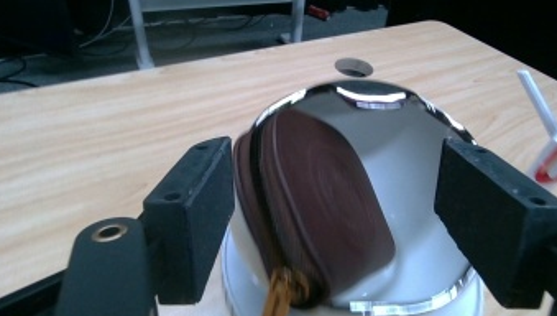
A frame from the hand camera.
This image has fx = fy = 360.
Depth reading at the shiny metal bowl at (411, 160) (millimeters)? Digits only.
219
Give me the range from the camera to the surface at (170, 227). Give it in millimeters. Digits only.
70
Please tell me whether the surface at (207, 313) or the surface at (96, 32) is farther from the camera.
surface at (96, 32)
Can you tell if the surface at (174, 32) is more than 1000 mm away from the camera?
yes
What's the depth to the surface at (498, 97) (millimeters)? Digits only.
417
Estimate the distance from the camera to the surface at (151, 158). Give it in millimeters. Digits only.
306
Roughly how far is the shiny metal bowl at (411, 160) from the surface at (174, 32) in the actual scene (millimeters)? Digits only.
1944
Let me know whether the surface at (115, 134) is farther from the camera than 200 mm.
yes
